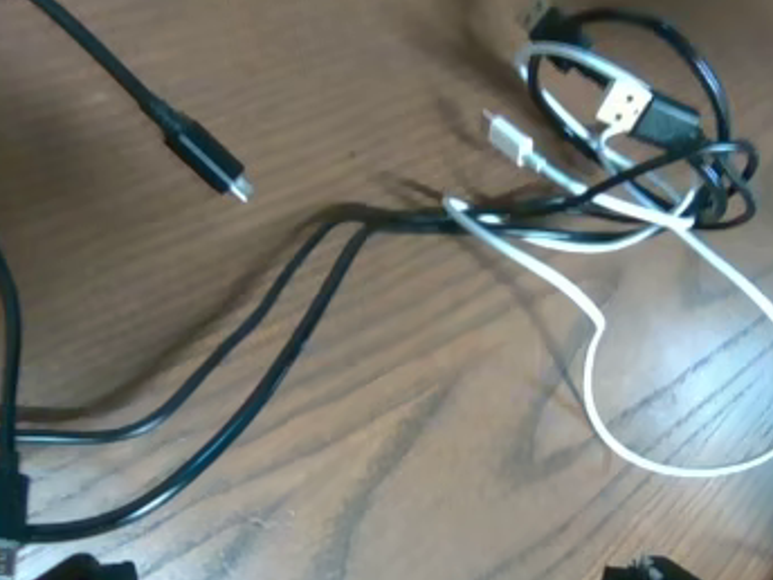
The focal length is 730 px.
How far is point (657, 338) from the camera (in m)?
0.339
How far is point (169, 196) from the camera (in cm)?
21.2
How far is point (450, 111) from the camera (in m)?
0.277
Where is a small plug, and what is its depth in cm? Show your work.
Pixel: (3, 486)
Endpoints: (2, 466), (2, 578)
Size in the image = 578 − 466 = 112 px
True size ≈ 2.6 cm
Depth = focal length × true size ÷ size in the image = 730 × 2.6 ÷ 112 = 16.9 cm
